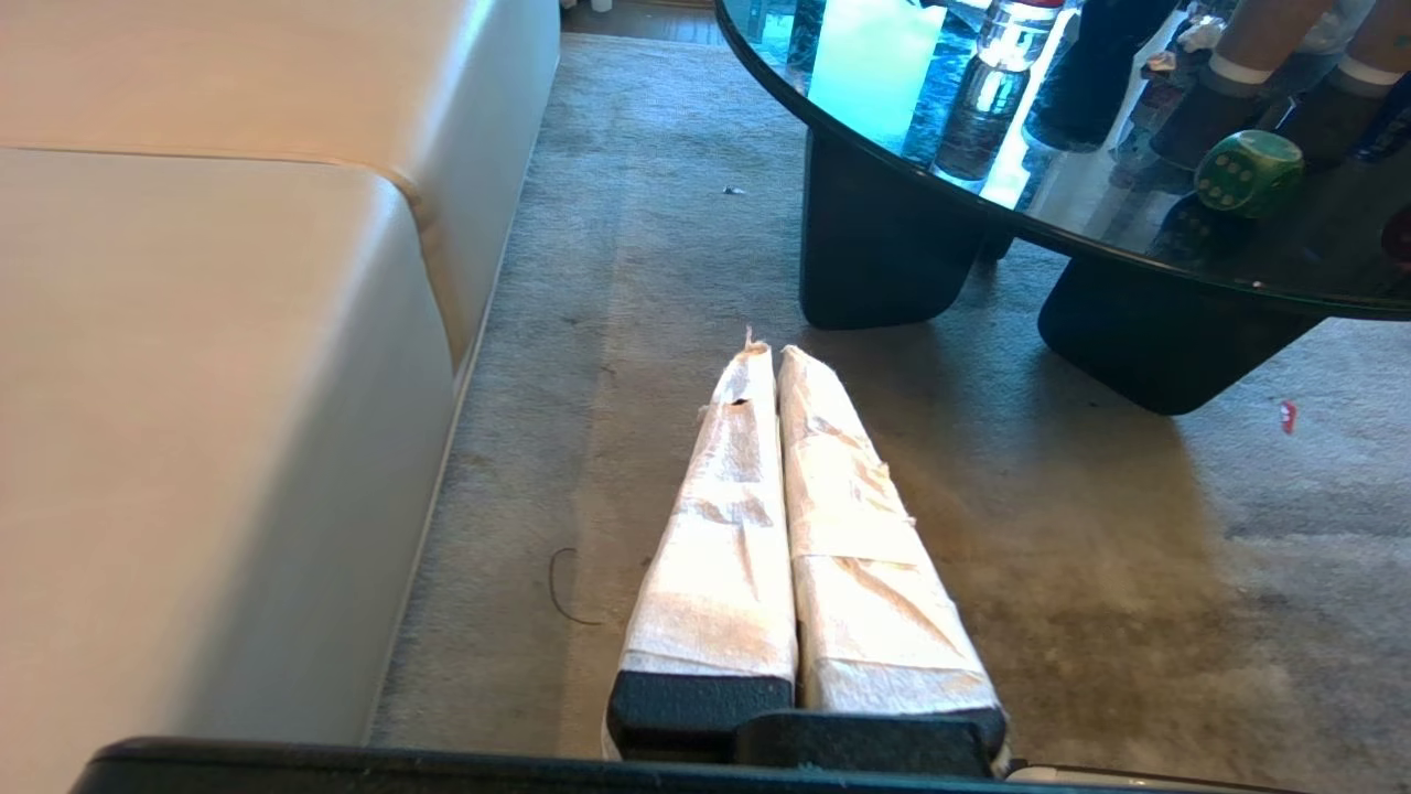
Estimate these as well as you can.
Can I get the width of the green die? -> The true width of the green die is 6.7 centimeters.
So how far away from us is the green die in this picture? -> The green die appears at a camera distance of 52.8 centimeters.
